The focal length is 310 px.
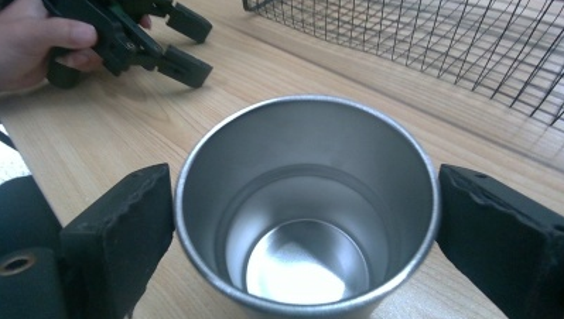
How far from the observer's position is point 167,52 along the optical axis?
9.21 inches

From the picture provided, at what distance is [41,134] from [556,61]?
41.2 cm

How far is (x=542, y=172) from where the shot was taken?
180 millimetres

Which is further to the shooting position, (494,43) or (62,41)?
(494,43)

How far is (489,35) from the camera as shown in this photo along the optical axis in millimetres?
272

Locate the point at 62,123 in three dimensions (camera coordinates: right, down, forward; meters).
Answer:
(-0.182, -0.030, 0.250)

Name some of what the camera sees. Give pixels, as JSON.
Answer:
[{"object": "cup", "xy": [304, 203]}]

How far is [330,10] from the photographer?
1.099ft

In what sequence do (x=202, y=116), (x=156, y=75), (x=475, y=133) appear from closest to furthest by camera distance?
(x=475, y=133), (x=202, y=116), (x=156, y=75)

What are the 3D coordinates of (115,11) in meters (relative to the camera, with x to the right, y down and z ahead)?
(-0.123, -0.109, 0.222)

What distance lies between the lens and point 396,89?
23.9cm

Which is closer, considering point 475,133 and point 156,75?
point 475,133

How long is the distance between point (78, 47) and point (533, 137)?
1.031 feet

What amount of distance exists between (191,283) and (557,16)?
1.207ft

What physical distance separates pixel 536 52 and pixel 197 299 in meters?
0.309

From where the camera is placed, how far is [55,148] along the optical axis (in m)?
0.230

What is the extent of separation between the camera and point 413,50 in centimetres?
27.0

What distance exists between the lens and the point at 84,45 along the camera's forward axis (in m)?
0.217
